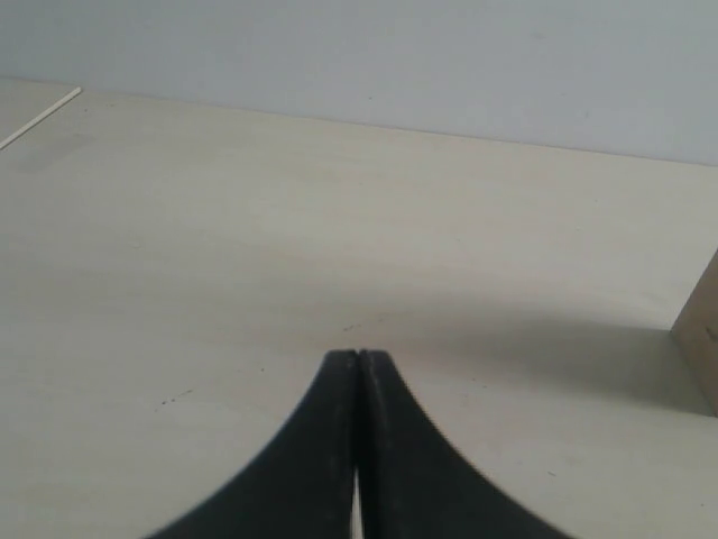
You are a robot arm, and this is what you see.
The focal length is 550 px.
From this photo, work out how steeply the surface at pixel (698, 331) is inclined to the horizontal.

90°

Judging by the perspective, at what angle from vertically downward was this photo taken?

52°

